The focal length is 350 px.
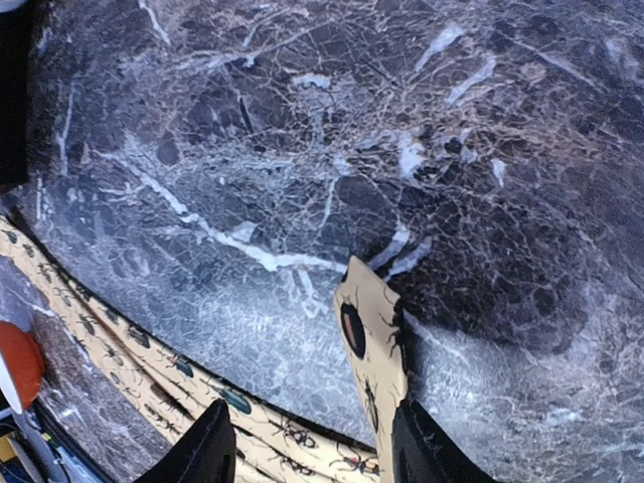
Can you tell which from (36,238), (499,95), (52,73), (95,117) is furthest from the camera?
(36,238)

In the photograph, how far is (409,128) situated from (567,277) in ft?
0.249

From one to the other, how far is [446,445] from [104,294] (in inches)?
8.74

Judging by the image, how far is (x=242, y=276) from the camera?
0.492ft

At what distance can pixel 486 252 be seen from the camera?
4.21 inches

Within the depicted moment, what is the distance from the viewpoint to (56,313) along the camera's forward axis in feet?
0.744

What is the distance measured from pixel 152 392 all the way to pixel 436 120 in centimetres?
21.3

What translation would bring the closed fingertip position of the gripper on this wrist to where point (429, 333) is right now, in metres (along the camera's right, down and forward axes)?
(0.043, -0.018, 0.027)

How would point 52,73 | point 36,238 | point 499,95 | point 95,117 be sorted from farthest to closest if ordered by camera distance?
1. point 36,238
2. point 52,73
3. point 95,117
4. point 499,95

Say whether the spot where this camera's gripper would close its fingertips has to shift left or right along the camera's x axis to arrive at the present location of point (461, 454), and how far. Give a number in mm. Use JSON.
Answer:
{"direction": "right", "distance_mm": 33}

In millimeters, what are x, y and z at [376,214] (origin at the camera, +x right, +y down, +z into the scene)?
(23, -10, 121)

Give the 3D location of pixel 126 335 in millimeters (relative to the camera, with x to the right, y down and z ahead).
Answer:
(-121, 61, 196)

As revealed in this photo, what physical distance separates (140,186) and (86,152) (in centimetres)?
6.6

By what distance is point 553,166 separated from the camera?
0.092 m

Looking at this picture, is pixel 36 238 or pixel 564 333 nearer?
pixel 564 333

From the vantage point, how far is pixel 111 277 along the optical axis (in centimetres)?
19.6

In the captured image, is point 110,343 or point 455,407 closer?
point 455,407

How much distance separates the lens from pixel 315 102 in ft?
0.399

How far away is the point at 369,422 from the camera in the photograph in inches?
5.33

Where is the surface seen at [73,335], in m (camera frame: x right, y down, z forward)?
(-0.184, 0.072, 0.216)

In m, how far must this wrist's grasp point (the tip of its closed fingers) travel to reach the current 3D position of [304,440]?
0.070

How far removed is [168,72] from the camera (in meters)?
0.148

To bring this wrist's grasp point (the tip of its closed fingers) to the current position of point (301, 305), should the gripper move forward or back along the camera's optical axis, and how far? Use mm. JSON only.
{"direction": "forward", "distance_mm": 47}

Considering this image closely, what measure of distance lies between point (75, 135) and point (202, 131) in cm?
12.5

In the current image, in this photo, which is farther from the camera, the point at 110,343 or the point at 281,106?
the point at 110,343

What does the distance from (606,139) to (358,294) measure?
0.103 metres

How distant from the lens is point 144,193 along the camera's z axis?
0.552ft
